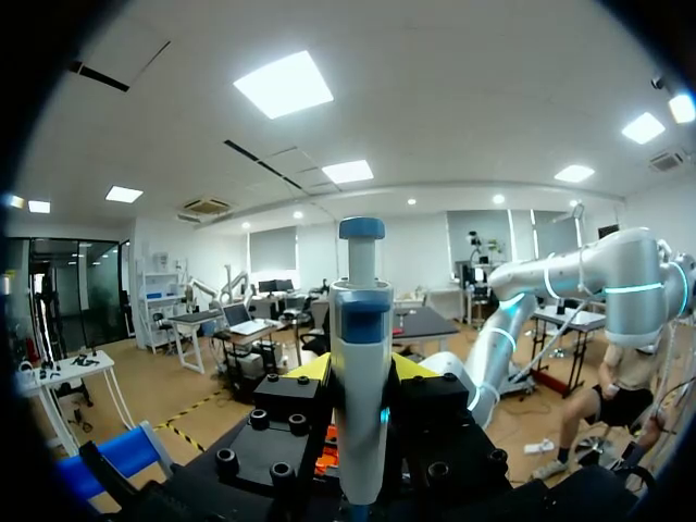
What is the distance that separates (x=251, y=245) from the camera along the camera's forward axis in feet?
19.394

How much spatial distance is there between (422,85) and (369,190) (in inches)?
94.31

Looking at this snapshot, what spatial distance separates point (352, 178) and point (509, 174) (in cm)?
247.9

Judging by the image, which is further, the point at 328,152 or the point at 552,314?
the point at 328,152

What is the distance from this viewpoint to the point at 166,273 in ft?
11.390

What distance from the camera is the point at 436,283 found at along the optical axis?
5025mm

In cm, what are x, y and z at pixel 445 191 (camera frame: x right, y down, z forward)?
(151.0, -139.4, 367.2)

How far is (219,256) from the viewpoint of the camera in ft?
16.987

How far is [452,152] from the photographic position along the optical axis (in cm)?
241.6

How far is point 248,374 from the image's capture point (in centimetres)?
233.0

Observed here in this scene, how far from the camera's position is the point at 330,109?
1629 mm

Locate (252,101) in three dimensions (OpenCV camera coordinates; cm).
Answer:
(-80.9, -130.0, 126.9)

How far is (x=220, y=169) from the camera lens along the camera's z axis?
233.0cm

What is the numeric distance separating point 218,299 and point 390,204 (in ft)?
11.700

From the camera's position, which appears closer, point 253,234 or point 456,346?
point 456,346

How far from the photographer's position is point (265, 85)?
44.27 inches

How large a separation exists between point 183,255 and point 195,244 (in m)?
0.458

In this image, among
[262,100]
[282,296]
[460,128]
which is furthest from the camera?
[282,296]

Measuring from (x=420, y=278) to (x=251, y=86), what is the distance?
4.763 meters

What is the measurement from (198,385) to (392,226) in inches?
190.00

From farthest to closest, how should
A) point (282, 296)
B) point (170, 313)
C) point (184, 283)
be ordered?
point (282, 296) → point (184, 283) → point (170, 313)

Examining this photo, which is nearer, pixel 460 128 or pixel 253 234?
pixel 460 128

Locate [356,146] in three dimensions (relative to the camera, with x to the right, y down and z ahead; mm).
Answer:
(-30, -1413, 2332)
